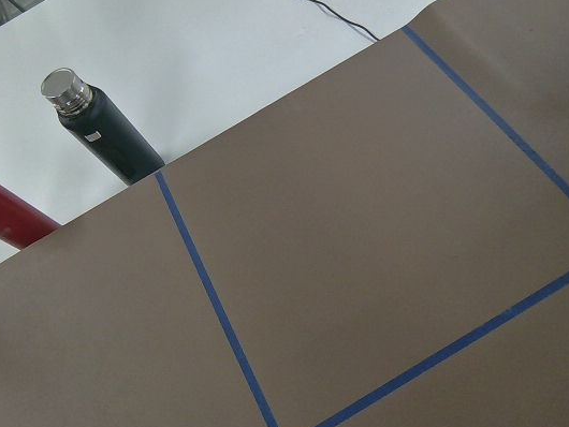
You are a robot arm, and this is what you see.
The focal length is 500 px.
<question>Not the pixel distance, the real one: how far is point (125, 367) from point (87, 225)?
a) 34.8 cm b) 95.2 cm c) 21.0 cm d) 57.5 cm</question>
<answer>c</answer>
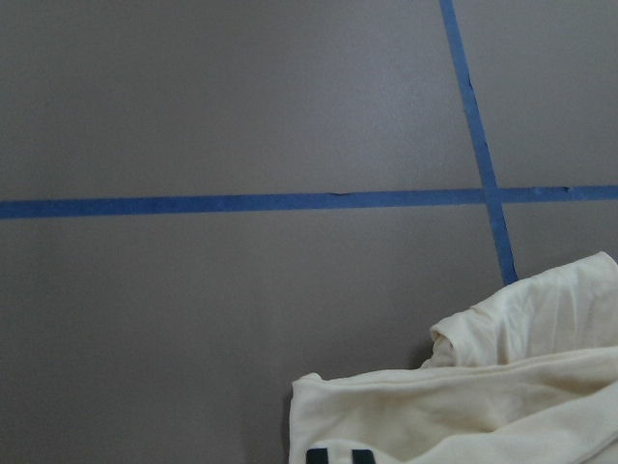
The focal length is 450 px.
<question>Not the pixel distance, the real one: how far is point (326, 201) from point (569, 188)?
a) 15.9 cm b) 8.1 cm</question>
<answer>a</answer>
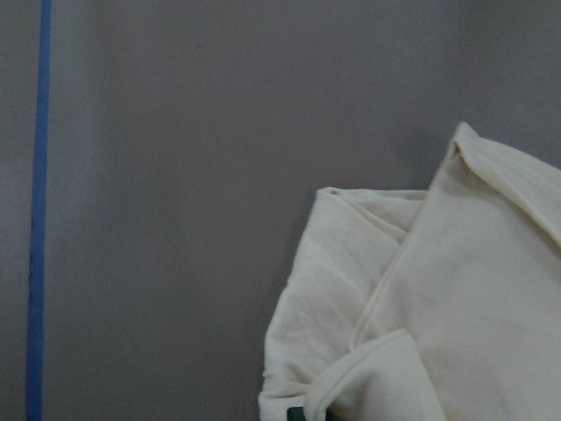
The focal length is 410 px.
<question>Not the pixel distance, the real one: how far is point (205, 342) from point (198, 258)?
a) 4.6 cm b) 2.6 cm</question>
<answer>a</answer>
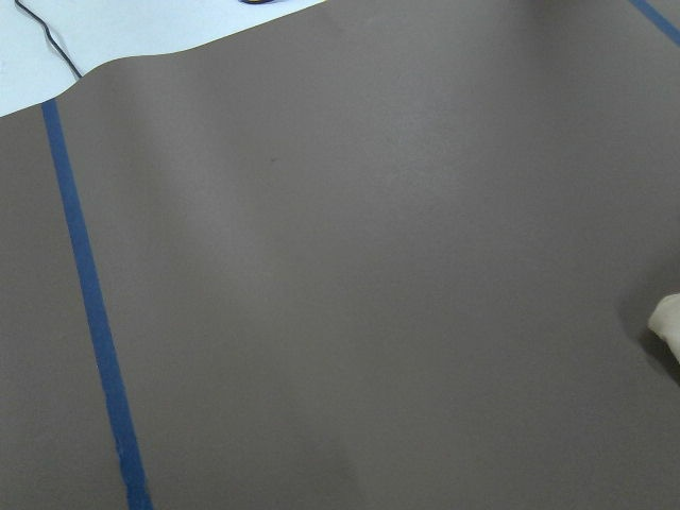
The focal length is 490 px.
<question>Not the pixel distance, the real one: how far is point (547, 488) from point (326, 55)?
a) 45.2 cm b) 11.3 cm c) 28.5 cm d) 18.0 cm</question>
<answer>c</answer>
